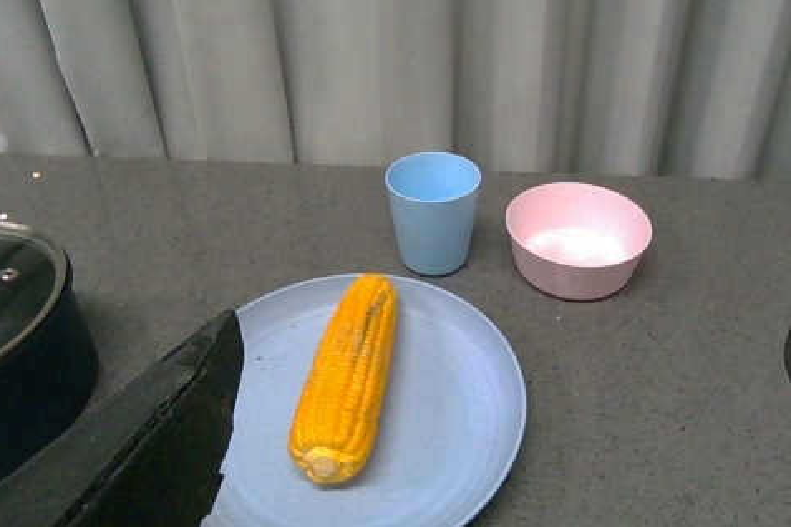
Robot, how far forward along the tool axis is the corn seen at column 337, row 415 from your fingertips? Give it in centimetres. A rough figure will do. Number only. 18
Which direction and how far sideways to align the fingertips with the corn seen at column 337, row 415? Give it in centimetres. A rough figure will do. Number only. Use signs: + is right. -7
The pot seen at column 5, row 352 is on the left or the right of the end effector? left
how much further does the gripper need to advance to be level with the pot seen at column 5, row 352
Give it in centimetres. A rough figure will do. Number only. 19
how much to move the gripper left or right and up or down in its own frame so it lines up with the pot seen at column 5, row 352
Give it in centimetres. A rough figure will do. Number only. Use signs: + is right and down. (-25, 20)
